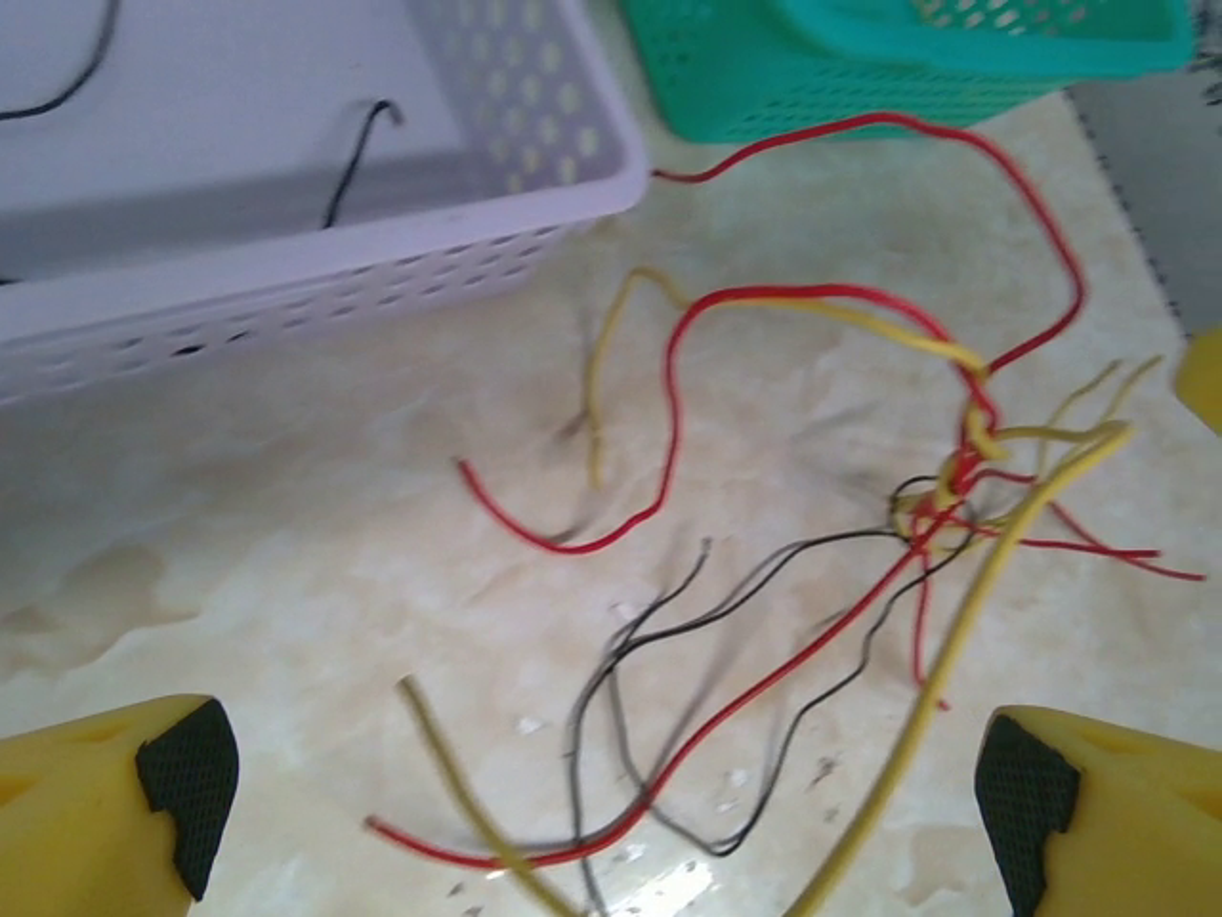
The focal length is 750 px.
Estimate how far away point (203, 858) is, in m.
0.09
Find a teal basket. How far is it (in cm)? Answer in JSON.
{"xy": [739, 67], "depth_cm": 27.2}
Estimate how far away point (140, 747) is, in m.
0.08
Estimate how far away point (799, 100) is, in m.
0.29
